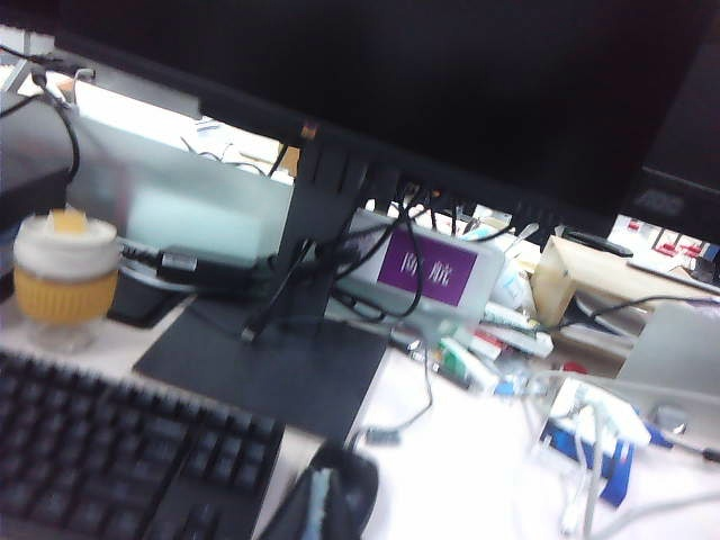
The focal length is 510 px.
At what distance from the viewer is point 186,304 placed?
63.3 centimetres

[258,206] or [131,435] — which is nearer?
[131,435]

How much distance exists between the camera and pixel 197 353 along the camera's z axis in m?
0.544

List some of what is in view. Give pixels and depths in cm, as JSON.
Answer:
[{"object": "black keyboard", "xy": [113, 451], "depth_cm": 37.9}]

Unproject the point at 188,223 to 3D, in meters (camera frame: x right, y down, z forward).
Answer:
(-0.241, -0.064, 0.680)

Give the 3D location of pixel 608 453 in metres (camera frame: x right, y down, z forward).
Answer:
(0.262, 0.201, 0.565)

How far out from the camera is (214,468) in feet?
1.276

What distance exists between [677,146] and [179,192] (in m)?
0.696

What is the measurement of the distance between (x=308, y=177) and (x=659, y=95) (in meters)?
0.329

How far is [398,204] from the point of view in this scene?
0.578 m

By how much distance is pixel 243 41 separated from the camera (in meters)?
0.425

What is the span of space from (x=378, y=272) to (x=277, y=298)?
0.453ft

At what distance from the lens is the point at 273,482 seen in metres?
0.437

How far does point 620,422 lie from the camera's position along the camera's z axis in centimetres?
60.3

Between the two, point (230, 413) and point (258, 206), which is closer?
point (230, 413)

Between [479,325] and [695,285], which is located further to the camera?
[695,285]

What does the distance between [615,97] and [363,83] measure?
0.632 ft

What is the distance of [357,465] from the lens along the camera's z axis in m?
0.439
